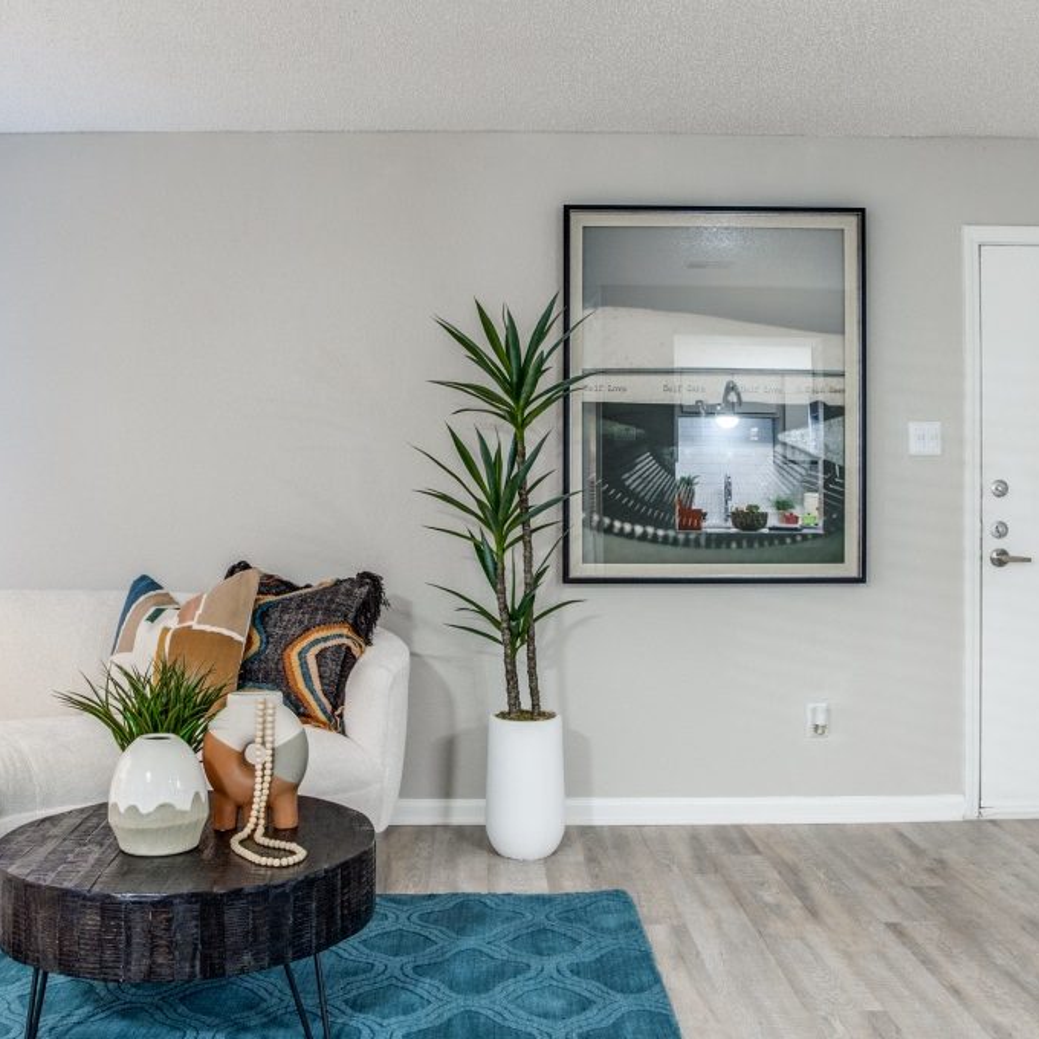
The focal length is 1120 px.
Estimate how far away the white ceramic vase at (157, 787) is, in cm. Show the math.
Endpoints: (156, 733), (156, 857)
Physical size ≈ 22.5 cm
Size in the image = 857 - 733 = 124 px
Distance = focal length · physical size / size in the image = 1120 · 22.5 / 124 = 203.2 cm
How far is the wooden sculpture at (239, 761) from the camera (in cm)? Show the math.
Endpoints: (271, 691), (271, 832)
Physical size ≈ 27.5 cm
Size in the image = 832 - 691 = 141 px
Distance = focal length · physical size / size in the image = 1120 · 27.5 / 141 = 218.4 cm
